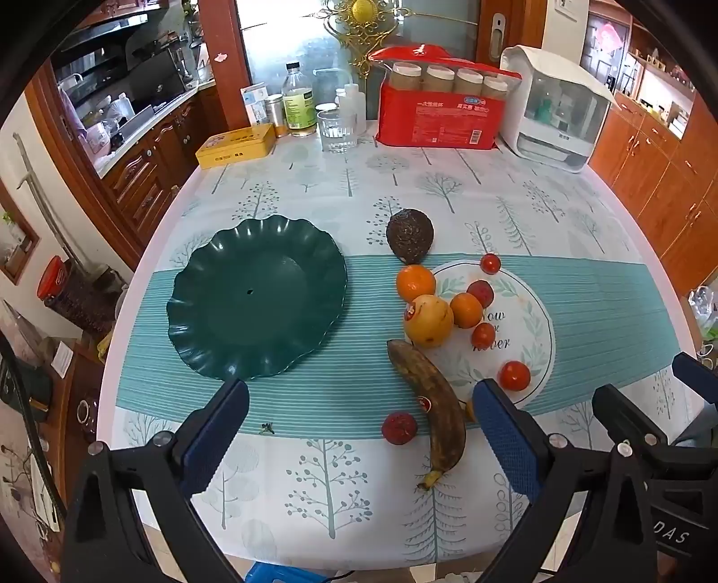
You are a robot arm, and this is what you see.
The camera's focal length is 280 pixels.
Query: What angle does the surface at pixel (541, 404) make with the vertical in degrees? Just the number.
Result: 90
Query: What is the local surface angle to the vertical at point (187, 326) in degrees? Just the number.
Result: 68
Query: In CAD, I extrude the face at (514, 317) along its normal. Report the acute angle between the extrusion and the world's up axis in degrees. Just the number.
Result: 0
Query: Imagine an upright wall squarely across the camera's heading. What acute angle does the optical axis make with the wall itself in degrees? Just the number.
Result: 33
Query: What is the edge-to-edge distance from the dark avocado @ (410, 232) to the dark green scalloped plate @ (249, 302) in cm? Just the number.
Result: 5.9
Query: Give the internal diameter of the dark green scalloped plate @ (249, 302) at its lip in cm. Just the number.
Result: 22.4
